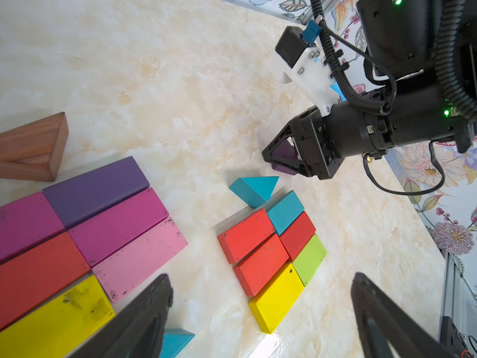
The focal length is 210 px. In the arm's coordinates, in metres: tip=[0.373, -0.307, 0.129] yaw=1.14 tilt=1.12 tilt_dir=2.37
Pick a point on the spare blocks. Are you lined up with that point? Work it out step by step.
Spare blocks: pixel (66, 238)
Going straight down, the gripper lands at: (185, 293)
Gap right in the picture ≈ -0.089 m
Gap up in the picture ≈ 0.028 m
Picture right, in the arm's axes = (cos(yaw), sin(yaw)) = (cos(1.14), sin(1.14)) = (0.418, 0.909)
Picture up, in the arm's axes = (-sin(yaw), cos(yaw)) = (-0.909, 0.418)
Move = gap right * picture right + gap up * picture up = -0.089 * (0.418, 0.909) + 0.028 * (-0.909, 0.418) = (-0.063, -0.069) m
Goal = tip + move = (0.373, -0.307) + (-0.063, -0.069) = (0.310, -0.376) m
Length of the move = sqrt((-0.063)^2 + (-0.069)^2) = 0.093 m
Lined up (within 0.02 m)? 0.093 >= 0.02, so no
